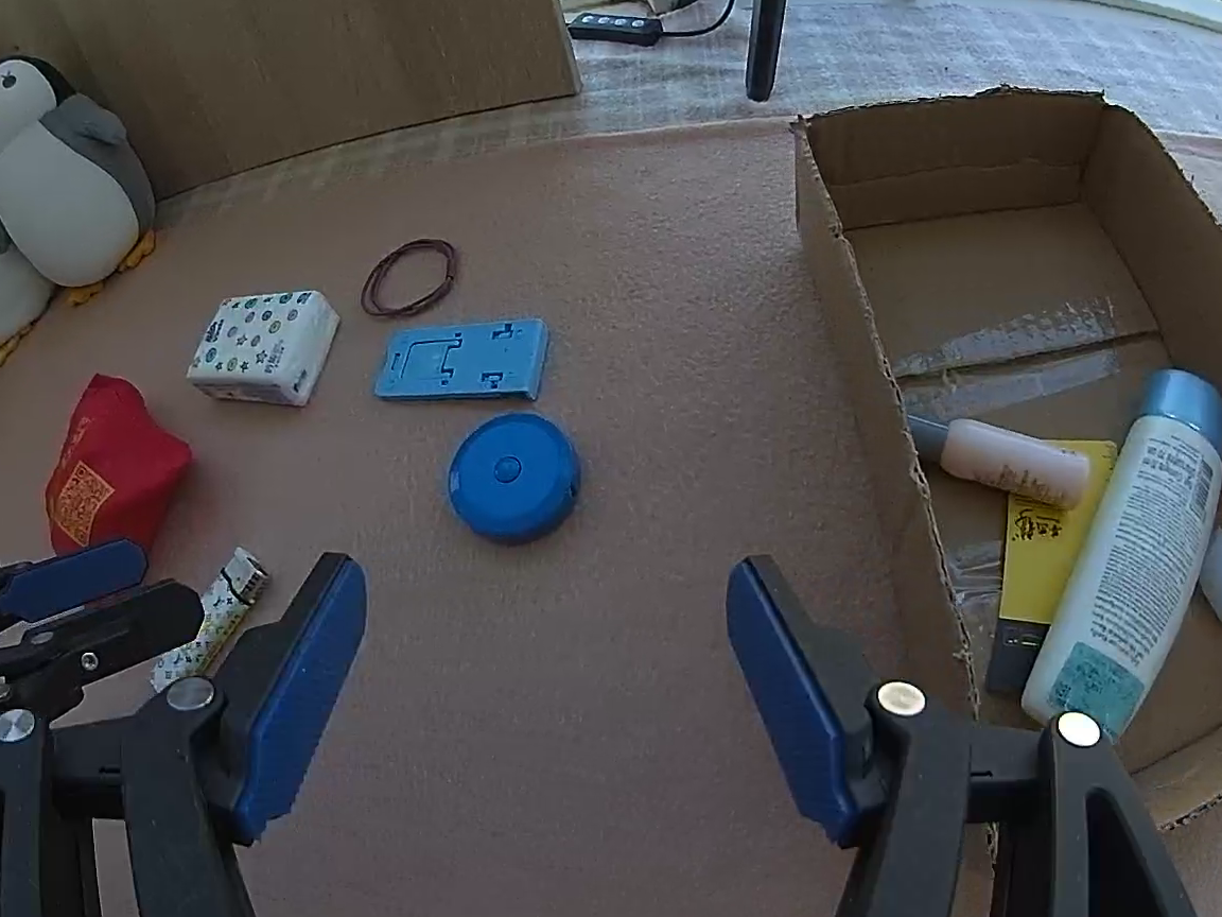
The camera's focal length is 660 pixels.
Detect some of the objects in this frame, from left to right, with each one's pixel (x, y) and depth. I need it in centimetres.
1. red pouch: [117, 473]; 27.1 cm
2. white tissue pack: [271, 347]; 29.7 cm
3. blue plastic case: [504, 358]; 27.6 cm
4. blue round tape measure: [515, 478]; 23.9 cm
5. small white tube: [988, 454]; 17.9 cm

